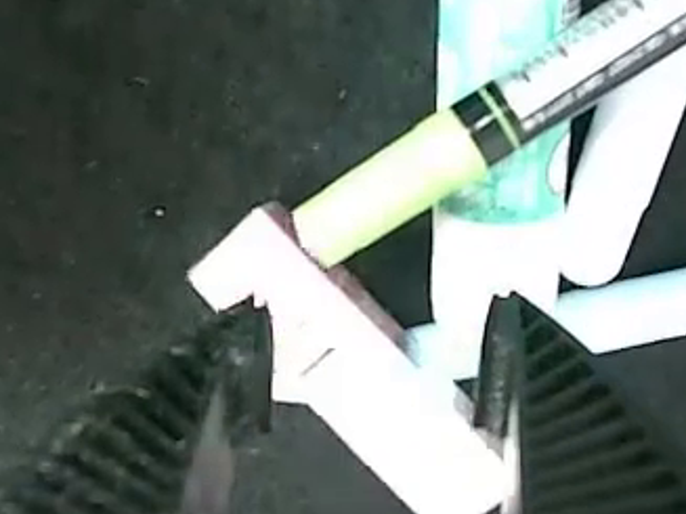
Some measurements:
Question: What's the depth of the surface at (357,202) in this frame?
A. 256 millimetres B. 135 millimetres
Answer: B

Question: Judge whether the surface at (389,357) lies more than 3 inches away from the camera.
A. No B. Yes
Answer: B

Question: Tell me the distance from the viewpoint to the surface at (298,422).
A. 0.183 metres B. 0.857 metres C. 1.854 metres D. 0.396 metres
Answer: A

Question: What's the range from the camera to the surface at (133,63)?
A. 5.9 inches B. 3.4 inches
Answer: A

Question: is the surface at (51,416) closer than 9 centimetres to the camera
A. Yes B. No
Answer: B

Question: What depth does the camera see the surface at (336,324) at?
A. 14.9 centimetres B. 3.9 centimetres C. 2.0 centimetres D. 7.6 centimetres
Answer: A

